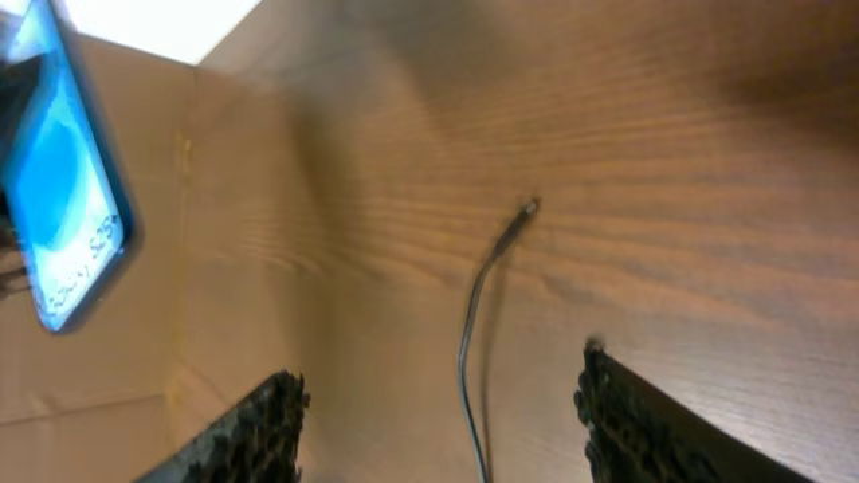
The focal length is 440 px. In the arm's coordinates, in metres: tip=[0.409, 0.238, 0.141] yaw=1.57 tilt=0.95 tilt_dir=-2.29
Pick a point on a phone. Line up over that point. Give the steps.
Phone: at (67, 193)
Spot straight below the gripper: (662, 349)
Error right in the picture: about -0.161 m
Error up in the picture: about 0.065 m
Picture right, in the arm's axes = (cos(yaw), sin(yaw)) = (cos(1.57), sin(1.57)) = (0.001, 1.000)
Picture up, in the arm's axes = (-sin(yaw), cos(yaw)) = (-1.000, 0.001)
Move = error right * picture right + error up * picture up = -0.161 * (0.001, 1.000) + 0.065 * (-1.000, 0.001) = (-0.065, -0.161) m
New position = tip + move = (0.409, 0.238) + (-0.065, -0.161) = (0.344, 0.077) m
Distance to move = sqrt((-0.065)^2 + (-0.161)^2) = 0.174 m
Lined up before the move (within 0.02 m)? 0.174 >= 0.02, so no
